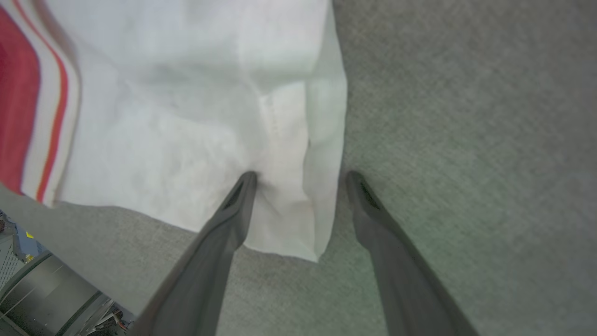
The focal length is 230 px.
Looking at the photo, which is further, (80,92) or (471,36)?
(80,92)

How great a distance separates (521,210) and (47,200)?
8.55 inches

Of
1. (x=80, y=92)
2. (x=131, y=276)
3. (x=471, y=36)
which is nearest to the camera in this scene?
(x=471, y=36)

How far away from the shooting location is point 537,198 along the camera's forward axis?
0.077 meters

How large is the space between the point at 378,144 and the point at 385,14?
0.127 feet

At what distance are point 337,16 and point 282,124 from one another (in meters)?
0.036

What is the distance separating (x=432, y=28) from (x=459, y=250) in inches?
3.17

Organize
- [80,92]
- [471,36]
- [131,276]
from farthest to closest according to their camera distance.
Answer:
[131,276] > [80,92] > [471,36]

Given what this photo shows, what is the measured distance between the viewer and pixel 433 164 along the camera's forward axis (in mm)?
77

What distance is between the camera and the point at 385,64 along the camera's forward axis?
2.71 inches

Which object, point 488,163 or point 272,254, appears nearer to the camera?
point 488,163

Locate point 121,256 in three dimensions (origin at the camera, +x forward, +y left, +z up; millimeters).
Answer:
(121, 96, -50)

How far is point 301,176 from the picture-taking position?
0.265 feet

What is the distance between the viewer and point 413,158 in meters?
0.077

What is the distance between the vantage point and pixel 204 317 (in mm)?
61

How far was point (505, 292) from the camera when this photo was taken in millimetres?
92

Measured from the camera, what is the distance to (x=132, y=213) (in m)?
0.105

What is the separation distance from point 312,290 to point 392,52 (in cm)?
10.2

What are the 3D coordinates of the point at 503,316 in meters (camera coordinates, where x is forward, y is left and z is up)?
(0.097, -0.094, -0.068)

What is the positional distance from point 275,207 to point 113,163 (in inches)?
2.81

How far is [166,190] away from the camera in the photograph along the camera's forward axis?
9.4 centimetres

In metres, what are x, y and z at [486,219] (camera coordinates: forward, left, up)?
(0.082, -0.071, -0.020)

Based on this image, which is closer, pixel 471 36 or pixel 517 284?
pixel 471 36
